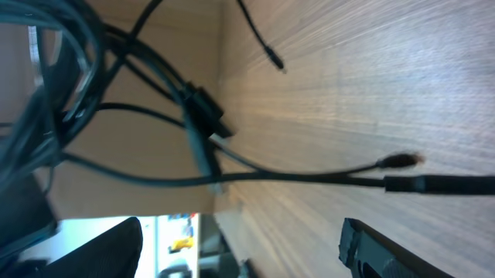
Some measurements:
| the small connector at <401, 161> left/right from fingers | right 6 in |
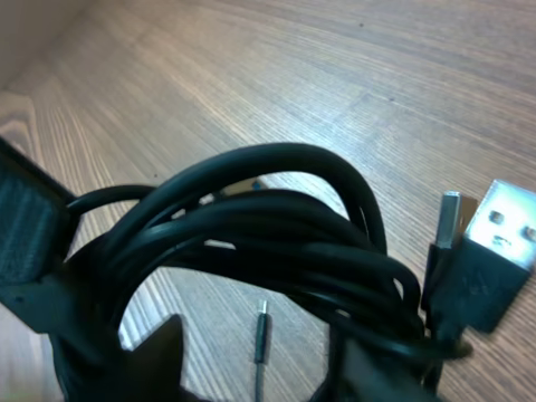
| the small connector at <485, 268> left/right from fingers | right 2 in |
